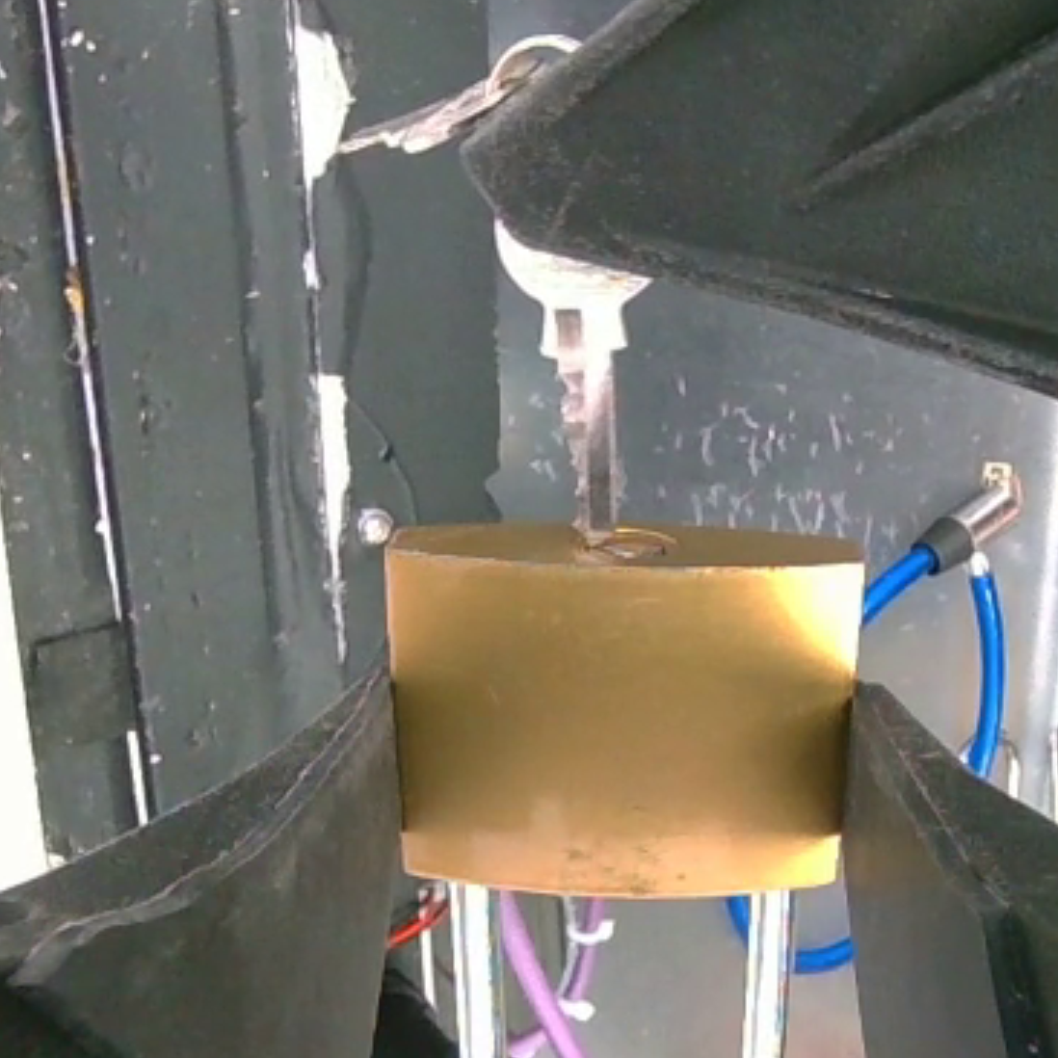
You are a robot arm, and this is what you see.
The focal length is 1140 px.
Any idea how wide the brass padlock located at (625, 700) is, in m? About 0.054 meters.
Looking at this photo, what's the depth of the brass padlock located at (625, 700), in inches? The depth is 5.2 inches.
